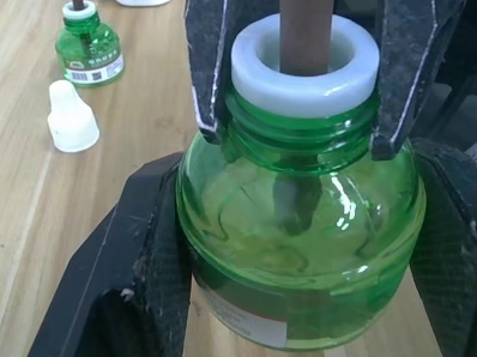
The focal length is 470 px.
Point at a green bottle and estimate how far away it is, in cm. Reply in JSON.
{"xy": [307, 284], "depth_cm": 7.2}
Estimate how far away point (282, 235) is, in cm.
7.1
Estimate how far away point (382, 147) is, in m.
0.067
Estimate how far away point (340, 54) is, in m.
0.070
